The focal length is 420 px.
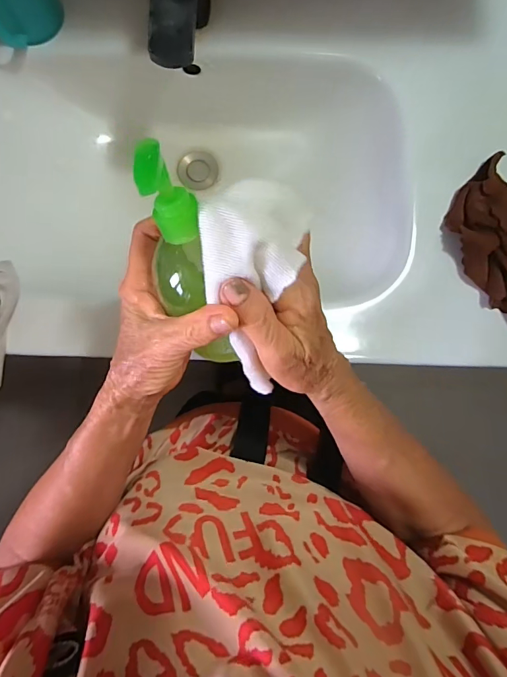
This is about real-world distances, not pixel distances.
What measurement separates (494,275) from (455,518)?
0.804ft

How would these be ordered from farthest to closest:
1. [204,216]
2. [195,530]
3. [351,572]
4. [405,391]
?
[405,391] > [195,530] > [351,572] > [204,216]

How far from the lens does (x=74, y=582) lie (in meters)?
0.292

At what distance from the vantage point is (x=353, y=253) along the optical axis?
49.5 cm

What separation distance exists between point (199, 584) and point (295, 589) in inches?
2.13

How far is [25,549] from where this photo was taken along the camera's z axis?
312mm

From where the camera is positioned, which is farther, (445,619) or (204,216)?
(445,619)

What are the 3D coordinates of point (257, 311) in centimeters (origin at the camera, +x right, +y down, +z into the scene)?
(0.2, -1.7, 23.3)

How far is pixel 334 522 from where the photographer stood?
0.309m

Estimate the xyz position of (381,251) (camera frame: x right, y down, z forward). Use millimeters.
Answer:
(146, -103, 479)

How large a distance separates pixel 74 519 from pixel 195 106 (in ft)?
1.626

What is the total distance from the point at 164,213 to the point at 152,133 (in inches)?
15.39

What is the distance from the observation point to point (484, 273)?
0.443 meters

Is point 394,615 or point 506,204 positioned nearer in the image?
point 394,615

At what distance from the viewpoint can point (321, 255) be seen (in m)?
0.512

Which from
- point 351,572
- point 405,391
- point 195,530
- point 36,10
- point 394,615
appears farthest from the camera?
point 405,391

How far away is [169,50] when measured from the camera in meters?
0.347

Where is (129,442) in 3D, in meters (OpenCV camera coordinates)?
(-0.091, 0.072, 0.313)

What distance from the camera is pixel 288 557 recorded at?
0.279 meters

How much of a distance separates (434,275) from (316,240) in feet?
0.455

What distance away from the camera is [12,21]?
39.0cm

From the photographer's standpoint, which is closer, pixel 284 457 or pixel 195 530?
pixel 195 530

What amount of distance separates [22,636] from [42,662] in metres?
0.021
